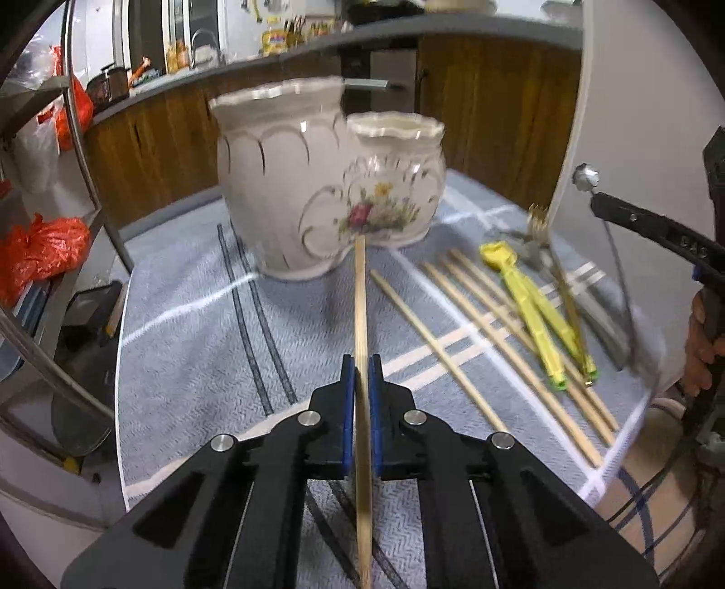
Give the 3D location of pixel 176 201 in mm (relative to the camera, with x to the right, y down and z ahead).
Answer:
(-1034, -543, 1264)

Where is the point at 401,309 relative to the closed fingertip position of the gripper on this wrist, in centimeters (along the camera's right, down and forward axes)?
(2.8, -2.7, 5.0)

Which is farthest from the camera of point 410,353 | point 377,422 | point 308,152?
point 410,353

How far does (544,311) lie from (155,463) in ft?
0.878

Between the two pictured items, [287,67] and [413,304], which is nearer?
[413,304]

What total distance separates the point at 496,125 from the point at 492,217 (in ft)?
0.970

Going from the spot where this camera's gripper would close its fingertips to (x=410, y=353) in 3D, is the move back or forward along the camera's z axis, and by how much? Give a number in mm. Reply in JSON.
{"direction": "forward", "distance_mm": 28}

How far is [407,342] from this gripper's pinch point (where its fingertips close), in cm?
4.5

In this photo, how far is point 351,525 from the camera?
9.3 cm

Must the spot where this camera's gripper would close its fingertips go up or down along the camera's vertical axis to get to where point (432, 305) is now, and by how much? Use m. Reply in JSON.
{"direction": "up", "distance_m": 0.030}

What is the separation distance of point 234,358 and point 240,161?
11.4 cm

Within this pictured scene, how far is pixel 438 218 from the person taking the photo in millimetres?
263

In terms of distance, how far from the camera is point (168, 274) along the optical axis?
0.679 ft

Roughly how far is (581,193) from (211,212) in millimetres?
1563

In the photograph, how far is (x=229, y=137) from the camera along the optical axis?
0.410ft

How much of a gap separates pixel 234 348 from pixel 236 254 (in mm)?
96

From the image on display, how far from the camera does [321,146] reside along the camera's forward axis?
0.443 ft

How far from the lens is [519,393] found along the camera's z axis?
13.5 centimetres

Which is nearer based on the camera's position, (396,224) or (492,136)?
(396,224)

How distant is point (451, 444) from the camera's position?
0.062 metres

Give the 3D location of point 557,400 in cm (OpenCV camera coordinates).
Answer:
(12.0, 6.2, 12.8)

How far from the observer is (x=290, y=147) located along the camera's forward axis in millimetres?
128

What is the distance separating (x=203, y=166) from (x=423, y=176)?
152.0cm

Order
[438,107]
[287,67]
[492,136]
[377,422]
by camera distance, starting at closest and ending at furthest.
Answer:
[377,422] < [492,136] < [438,107] < [287,67]

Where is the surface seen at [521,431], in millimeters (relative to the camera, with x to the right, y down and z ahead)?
(88, 72, 119)

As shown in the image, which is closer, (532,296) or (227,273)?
(532,296)

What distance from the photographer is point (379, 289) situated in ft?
0.639
